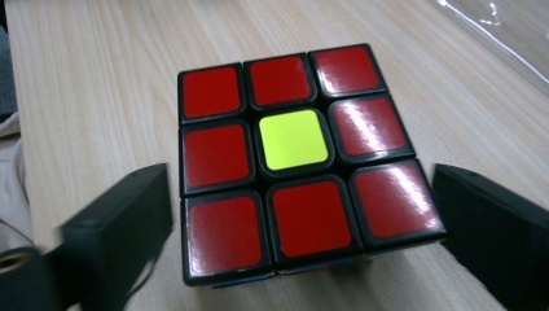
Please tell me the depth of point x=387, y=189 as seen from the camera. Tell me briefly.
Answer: From the viewpoint of this photo, point x=387, y=189 is 6.3 cm away.
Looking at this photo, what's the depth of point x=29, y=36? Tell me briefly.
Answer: In this image, the depth of point x=29, y=36 is roughly 17.1 cm.
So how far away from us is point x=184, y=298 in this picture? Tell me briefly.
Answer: Seen from the camera, point x=184, y=298 lies at a depth of 10.6 cm.
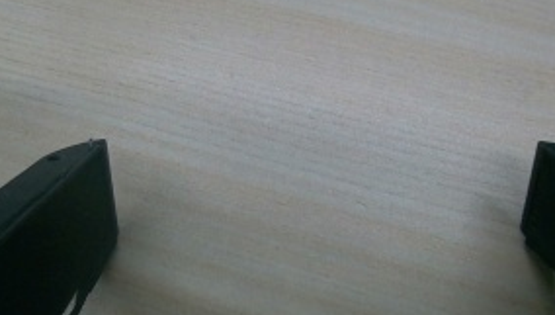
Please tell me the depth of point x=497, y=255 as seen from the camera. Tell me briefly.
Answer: From the viewpoint of this photo, point x=497, y=255 is 9.6 cm away.
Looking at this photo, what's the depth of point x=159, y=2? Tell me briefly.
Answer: In this image, the depth of point x=159, y=2 is roughly 12.5 cm.
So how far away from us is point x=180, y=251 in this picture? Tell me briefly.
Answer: Seen from the camera, point x=180, y=251 lies at a depth of 9.6 cm.
